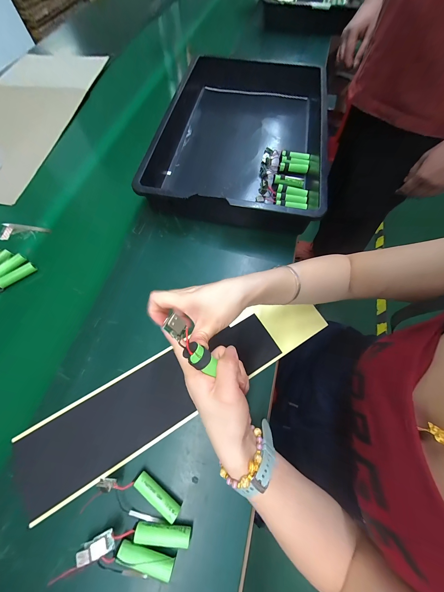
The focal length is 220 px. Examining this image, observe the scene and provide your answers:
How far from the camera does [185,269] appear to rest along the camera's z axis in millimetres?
448

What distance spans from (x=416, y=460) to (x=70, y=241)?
64.3cm

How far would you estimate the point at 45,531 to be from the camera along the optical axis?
27.2 centimetres

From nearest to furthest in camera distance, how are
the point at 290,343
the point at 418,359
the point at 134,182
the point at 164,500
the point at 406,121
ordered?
the point at 418,359 < the point at 164,500 < the point at 290,343 < the point at 134,182 < the point at 406,121

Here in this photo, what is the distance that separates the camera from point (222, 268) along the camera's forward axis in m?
0.441

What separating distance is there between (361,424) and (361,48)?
782mm

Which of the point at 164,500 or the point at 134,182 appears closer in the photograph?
the point at 164,500

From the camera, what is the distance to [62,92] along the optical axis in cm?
72.6

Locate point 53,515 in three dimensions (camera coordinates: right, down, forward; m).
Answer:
(-0.213, 0.278, 0.280)

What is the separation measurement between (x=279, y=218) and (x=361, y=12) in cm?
53.9

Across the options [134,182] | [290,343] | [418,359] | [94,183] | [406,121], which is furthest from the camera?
[94,183]

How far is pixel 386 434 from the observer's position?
204 millimetres

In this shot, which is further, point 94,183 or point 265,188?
point 94,183

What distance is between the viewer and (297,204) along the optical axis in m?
0.473

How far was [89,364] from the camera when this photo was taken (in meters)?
0.356

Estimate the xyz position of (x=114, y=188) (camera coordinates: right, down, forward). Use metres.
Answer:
(-0.567, -0.564, 1.163)

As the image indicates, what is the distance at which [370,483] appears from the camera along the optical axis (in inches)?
8.29

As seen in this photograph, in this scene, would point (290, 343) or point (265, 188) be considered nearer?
point (290, 343)

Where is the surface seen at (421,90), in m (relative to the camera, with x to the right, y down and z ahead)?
(0.355, -0.367, 0.394)

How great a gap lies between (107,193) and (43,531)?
126.1 centimetres

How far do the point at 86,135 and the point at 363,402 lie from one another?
1.427 metres

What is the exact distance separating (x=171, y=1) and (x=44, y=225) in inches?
59.68

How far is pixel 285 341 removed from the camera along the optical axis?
0.369 metres
